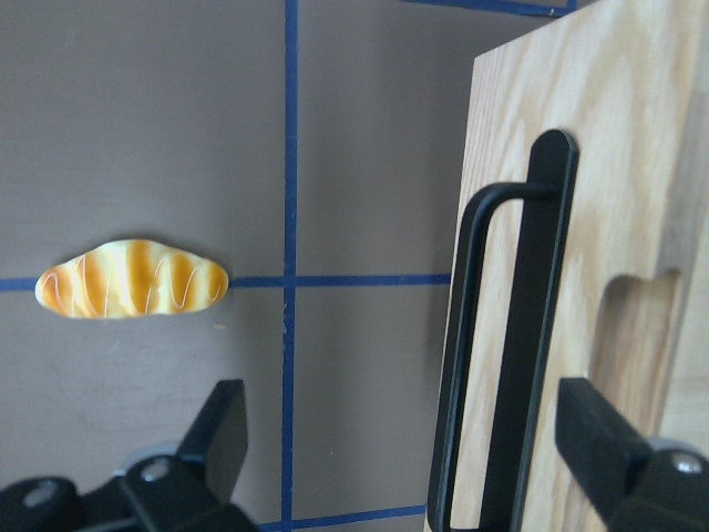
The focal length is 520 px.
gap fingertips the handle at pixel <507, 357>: 8.2 centimetres
